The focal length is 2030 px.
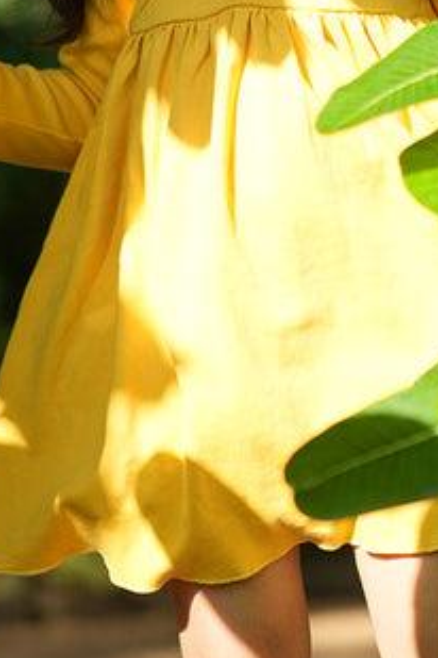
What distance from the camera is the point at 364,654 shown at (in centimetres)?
429

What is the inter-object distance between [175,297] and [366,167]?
204mm

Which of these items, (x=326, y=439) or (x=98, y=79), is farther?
(x=98, y=79)

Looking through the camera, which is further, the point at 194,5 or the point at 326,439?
the point at 194,5

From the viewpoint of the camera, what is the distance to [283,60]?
180 centimetres

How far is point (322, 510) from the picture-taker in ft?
4.03

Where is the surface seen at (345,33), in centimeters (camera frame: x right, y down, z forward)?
(11, -27, 182)

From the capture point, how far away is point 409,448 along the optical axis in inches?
47.9

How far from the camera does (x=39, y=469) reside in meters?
1.86

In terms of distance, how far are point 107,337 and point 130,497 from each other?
150mm

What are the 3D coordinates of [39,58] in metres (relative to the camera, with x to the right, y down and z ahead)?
(-0.42, -0.63, 4.74)

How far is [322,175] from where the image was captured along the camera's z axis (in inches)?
70.0

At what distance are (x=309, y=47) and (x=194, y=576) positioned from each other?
48cm

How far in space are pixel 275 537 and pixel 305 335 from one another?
0.58 feet

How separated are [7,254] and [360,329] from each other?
3.43 m

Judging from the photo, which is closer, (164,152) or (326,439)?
(326,439)

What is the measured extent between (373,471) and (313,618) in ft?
11.7

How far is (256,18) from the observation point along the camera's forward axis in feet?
6.00

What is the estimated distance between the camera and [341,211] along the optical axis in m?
1.78

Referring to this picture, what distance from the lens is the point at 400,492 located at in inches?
47.5

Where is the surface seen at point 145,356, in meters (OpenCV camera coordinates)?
(-0.06, 0.02, 1.81)
